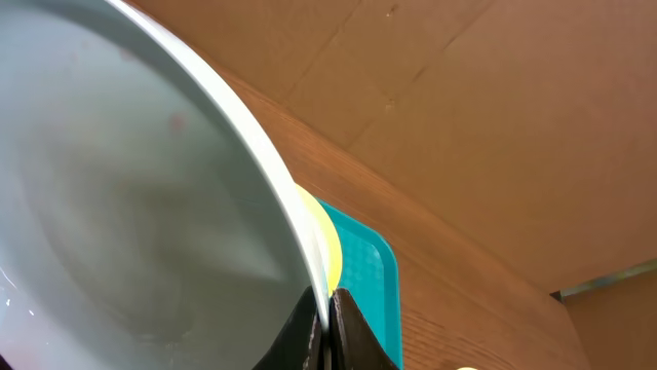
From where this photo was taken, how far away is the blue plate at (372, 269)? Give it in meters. 0.489 m.
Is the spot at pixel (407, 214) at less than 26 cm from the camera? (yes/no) No
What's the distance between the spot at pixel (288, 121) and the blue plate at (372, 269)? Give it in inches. It comes to 11.2 in.
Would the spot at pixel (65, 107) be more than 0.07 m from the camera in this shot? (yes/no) Yes
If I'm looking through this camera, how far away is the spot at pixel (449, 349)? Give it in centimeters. It's roughly 49.2 cm from the lens.
